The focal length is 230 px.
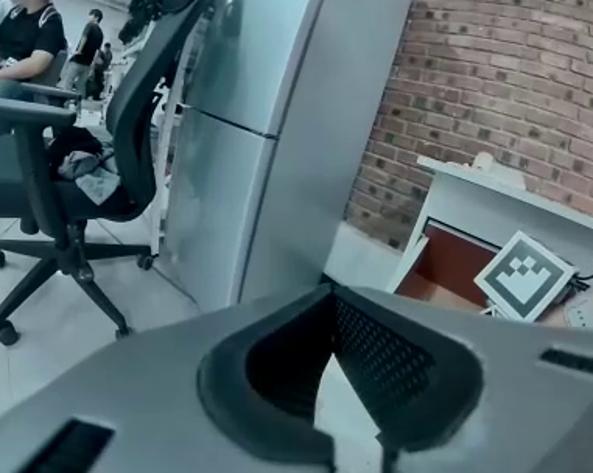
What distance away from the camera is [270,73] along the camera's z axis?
44.5 centimetres

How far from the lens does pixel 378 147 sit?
89.2 centimetres

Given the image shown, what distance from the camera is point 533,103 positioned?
467 mm

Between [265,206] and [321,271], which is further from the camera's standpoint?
[321,271]

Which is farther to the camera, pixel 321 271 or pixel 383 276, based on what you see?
pixel 321 271

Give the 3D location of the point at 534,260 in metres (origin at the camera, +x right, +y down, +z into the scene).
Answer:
(0.196, 0.034, 0.145)

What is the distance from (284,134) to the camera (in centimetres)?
53.1

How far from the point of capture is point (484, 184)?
0.241 m

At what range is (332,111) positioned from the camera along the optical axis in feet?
1.995

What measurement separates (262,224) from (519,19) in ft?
3.851

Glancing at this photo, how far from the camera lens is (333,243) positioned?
108.7 cm

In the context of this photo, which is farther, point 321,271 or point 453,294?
point 321,271

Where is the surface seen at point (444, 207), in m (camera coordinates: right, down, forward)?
(0.237, -0.037, 0.334)

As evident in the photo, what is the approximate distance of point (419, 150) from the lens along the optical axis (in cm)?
78.4

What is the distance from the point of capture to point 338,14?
41.7 centimetres

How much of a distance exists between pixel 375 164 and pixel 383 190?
11.9 centimetres

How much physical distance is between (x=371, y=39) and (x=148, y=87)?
0.671m

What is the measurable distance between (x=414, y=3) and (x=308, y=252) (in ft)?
3.884

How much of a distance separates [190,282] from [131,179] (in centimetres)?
44.8

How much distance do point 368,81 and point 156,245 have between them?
1.063 meters

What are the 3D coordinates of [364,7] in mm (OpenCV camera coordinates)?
(187, -659, 453)
